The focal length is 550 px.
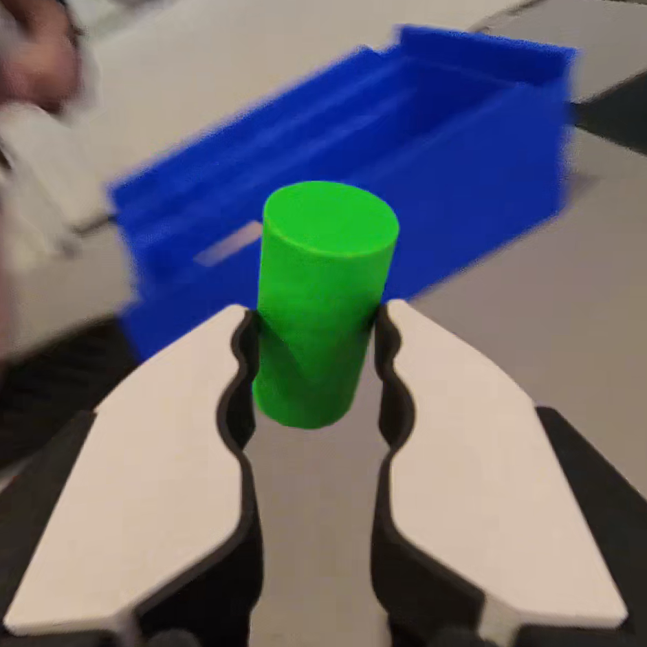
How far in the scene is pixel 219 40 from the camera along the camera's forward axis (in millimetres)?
2613

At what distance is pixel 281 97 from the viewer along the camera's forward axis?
461 millimetres

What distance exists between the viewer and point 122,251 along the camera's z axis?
0.607m

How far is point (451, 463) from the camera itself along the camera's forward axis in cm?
8.3

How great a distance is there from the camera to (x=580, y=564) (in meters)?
0.068

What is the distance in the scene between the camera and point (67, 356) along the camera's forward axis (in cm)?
44.0

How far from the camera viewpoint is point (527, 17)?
0.665m

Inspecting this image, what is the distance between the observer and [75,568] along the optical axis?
6.7 centimetres

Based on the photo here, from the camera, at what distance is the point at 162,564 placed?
68 millimetres
